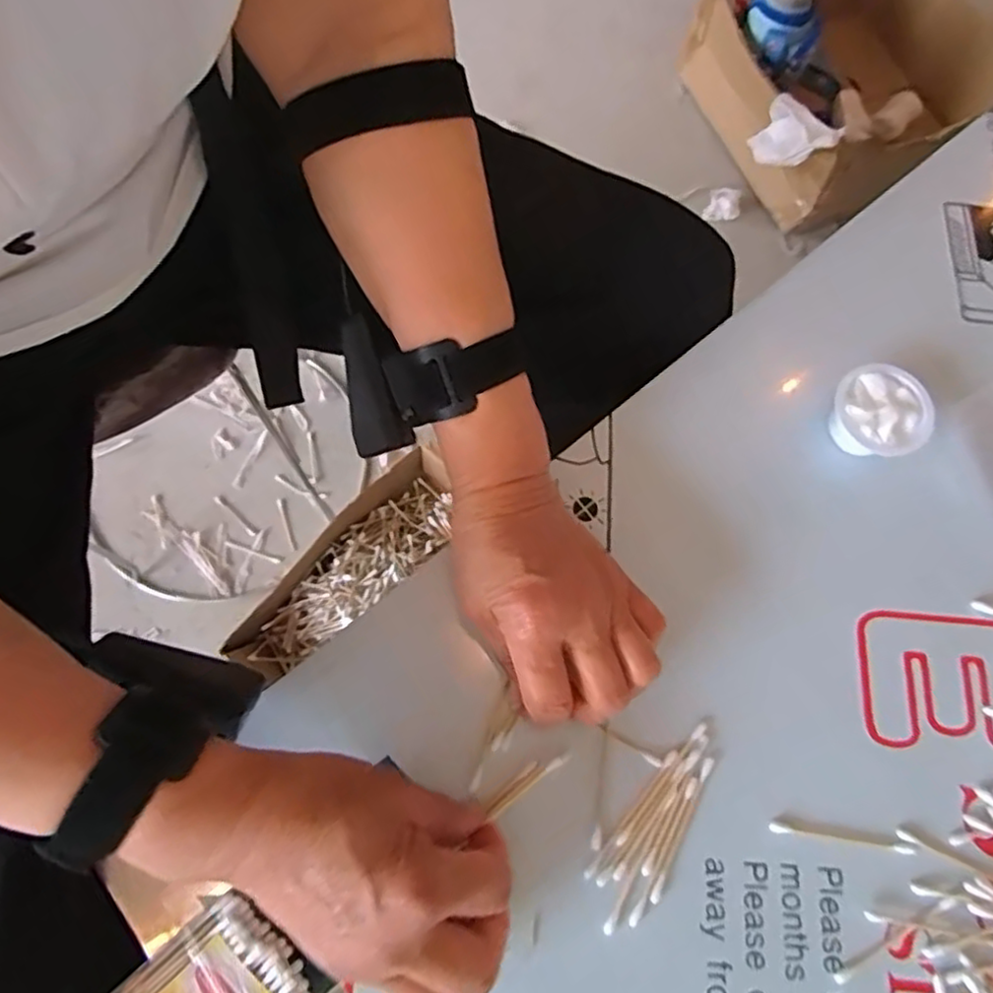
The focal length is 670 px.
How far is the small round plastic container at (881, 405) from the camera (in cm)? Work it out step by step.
Edge pixels: (829, 414), (935, 414)
Physical size: about 6.1 cm
Apparent size = 935 - 829 = 106 px
Distance = focal length * physical size / apparent size = 670 * 6.1 / 106 = 38.6 cm
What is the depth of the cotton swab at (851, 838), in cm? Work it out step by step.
Edge pixels: (769, 823), (913, 847)
Physical size: about 7.2 cm
Apparent size = sqrt((913 - 769)^2 + (847 - 823)^2) = 146 px
Distance = focal length * physical size / apparent size = 670 * 7.2 / 146 = 33.0 cm
